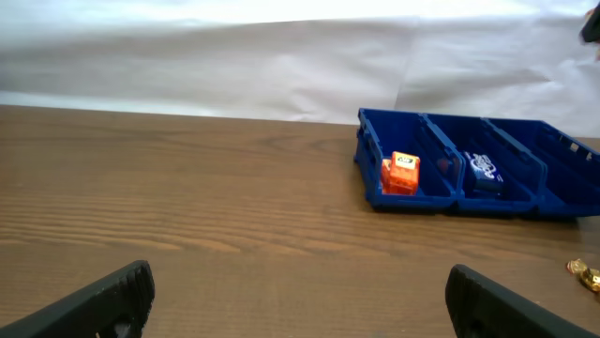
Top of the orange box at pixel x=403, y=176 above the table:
56 millimetres.
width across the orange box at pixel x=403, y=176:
36 millimetres.
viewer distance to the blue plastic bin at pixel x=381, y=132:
493 millimetres.
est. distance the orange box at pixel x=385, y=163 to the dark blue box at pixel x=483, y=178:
123 millimetres.
